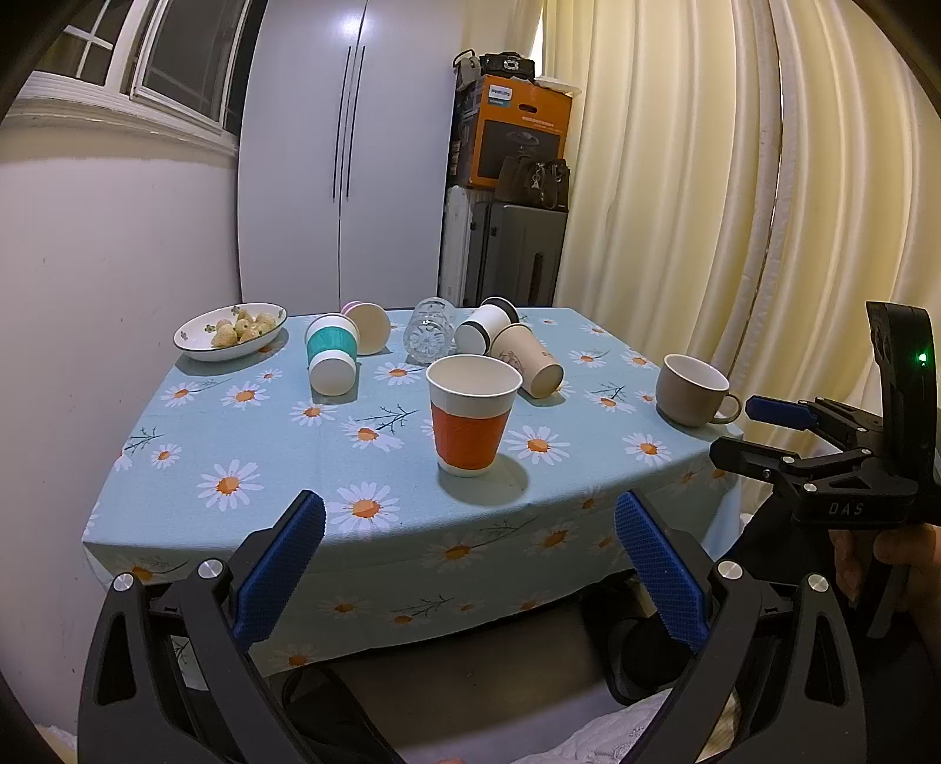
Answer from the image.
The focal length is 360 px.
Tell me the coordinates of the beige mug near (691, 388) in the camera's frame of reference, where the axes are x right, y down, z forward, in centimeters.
[27.0, -0.6, 39.1]
